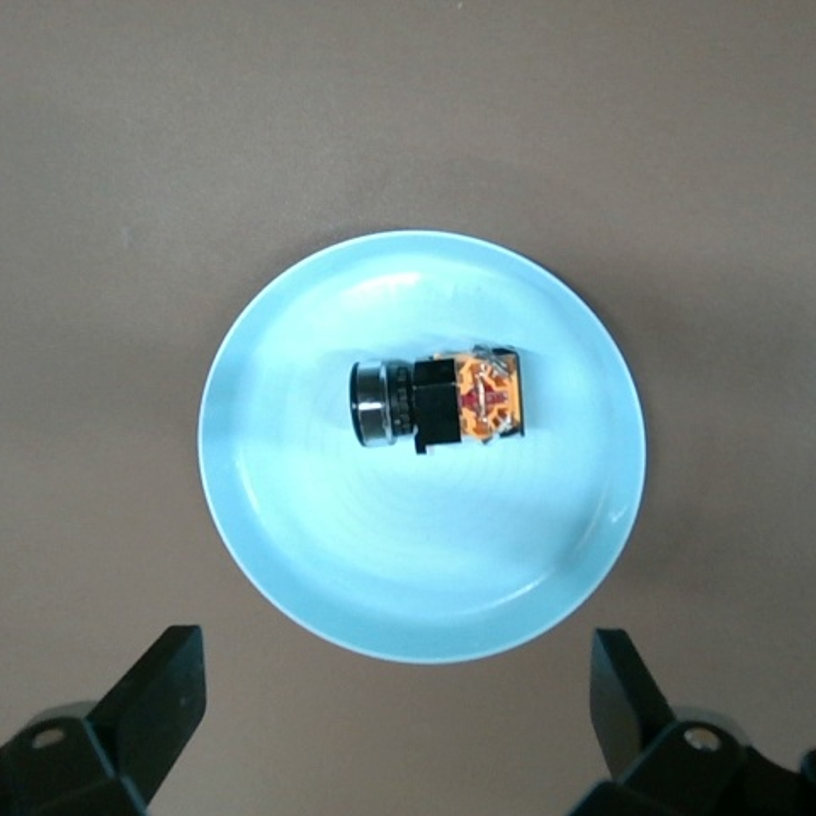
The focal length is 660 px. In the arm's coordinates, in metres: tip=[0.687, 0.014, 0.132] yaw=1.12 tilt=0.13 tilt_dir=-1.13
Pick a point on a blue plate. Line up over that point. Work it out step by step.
Blue plate: at (451, 553)
Spot straight below the gripper: (439, 501)
Error right in the picture ≈ 0.004 m
Error up in the picture ≈ -0.025 m
Picture right, in the arm's axes = (cos(yaw), sin(yaw)) = (cos(1.12), sin(1.12)) = (0.436, 0.900)
Picture up, in the arm's axes = (-sin(yaw), cos(yaw)) = (-0.900, 0.436)
Move = error right * picture right + error up * picture up = 0.004 * (0.436, 0.900) + (-0.025) * (-0.900, 0.436) = (0.024, -0.007) m
New position = tip + move = (0.687, 0.014) + (0.024, -0.007) = (0.711, 0.007) m
Distance to move = sqrt(0.024^2 + (-0.007)^2) = 0.025 m
Lined up to begin with (within 0.02 m)? 0.025 >= 0.02, so no
